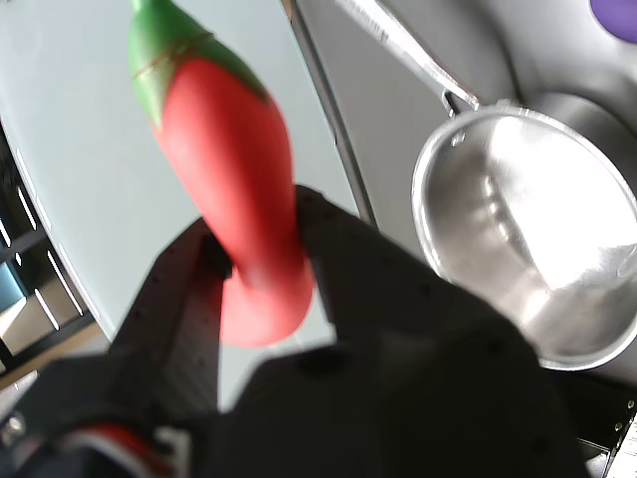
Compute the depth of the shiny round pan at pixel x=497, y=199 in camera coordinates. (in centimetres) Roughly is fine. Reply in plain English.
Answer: Measured from the camera, the shiny round pan at pixel x=497, y=199 is 38 centimetres away.
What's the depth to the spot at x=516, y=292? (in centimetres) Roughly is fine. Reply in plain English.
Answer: The spot at x=516, y=292 sits 37 centimetres from the camera.
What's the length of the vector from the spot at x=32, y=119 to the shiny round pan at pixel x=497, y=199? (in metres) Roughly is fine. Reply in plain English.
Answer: In the real scene, the spot at x=32, y=119 and the shiny round pan at pixel x=497, y=199 are separated by 0.54 metres, point to point.
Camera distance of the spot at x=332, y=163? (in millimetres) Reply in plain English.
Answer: The spot at x=332, y=163 sits 600 millimetres from the camera.
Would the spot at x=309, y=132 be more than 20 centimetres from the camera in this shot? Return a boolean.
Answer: True
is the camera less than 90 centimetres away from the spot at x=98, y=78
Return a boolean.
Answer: True
